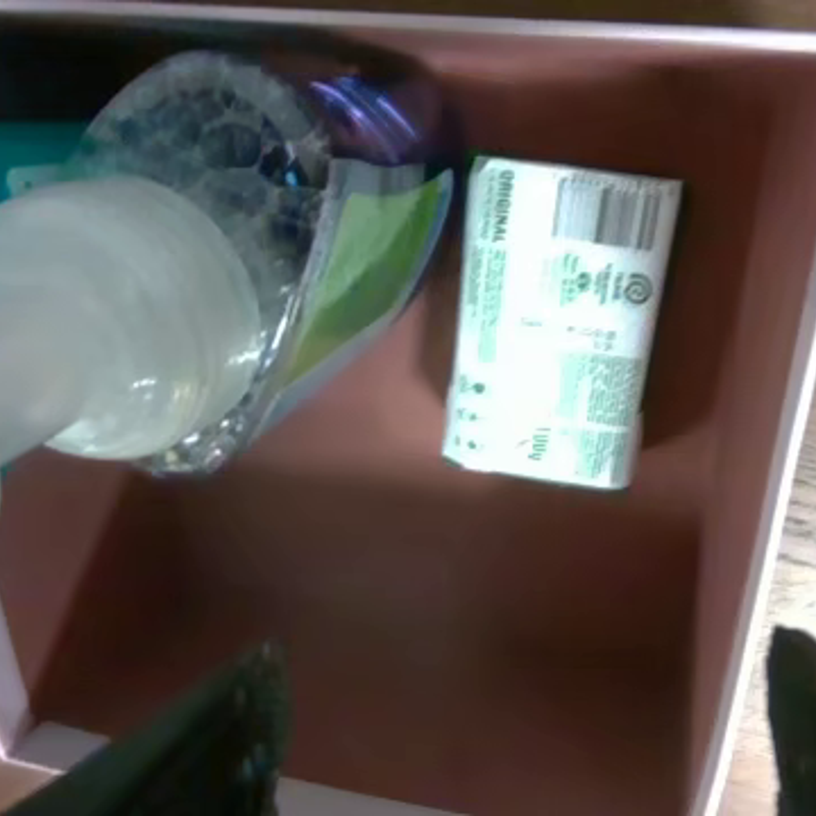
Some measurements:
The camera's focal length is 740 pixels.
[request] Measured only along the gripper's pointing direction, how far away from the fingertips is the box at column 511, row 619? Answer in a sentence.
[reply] For the fingertips to be even with the box, the arm must advance 137 millimeters.
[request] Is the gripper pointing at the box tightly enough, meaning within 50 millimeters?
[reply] nope
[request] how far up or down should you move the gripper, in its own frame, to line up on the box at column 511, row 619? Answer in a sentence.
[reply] The up/down offset of the box at column 511, row 619 from the tool axis, in the gripper frame, is 109 millimeters down.
